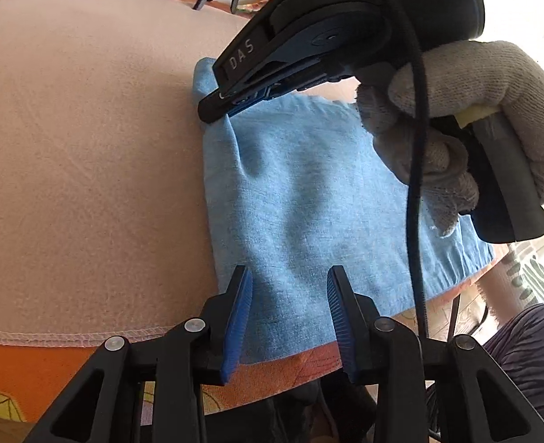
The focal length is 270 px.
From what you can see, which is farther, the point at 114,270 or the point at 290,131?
the point at 290,131

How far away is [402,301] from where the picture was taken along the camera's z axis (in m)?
0.21

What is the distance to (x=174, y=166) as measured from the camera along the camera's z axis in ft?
0.60

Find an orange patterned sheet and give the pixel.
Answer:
(6, 374)

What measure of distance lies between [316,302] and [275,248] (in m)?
0.04

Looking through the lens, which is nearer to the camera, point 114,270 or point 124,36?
point 114,270

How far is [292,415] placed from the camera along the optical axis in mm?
363

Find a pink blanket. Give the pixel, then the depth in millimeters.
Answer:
[64, 156], 140 millimeters

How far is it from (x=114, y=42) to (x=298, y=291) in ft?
0.97

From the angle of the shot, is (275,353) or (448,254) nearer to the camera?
(275,353)

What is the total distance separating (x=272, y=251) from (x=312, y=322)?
0.05m

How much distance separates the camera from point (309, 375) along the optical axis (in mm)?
150

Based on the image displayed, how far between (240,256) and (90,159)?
0.388ft

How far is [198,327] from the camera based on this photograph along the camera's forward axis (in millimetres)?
81

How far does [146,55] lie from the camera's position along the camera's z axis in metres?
0.22

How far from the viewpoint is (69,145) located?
5.70 inches

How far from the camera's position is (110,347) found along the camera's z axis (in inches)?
2.73

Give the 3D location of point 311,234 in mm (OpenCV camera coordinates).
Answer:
(28, 9, 193)

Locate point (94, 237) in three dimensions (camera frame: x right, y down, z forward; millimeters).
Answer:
(-101, 11, 134)
